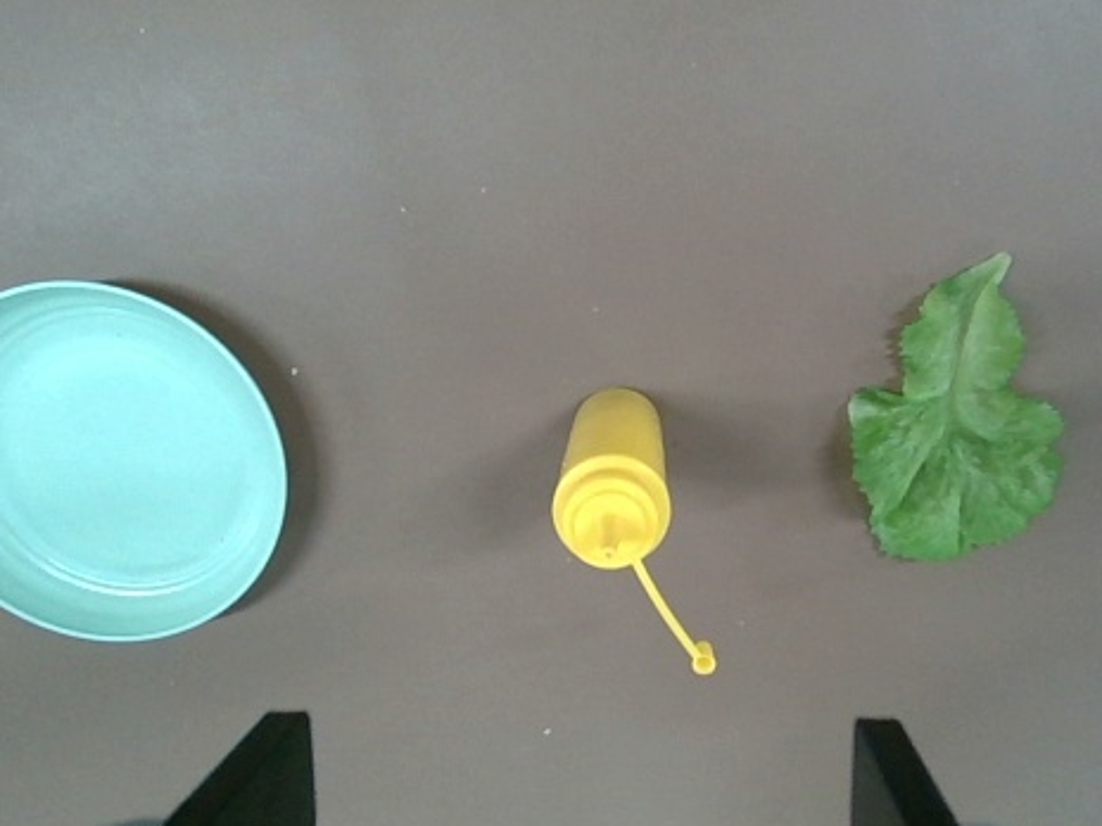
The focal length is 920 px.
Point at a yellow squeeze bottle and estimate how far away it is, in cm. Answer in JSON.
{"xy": [611, 506], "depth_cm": 35.4}
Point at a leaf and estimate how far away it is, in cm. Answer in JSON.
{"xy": [955, 459], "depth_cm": 49.9}
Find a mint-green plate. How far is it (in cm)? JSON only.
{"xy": [93, 466], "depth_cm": 49.7}
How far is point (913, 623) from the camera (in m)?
0.534
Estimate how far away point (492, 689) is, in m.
0.541
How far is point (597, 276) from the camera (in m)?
0.482
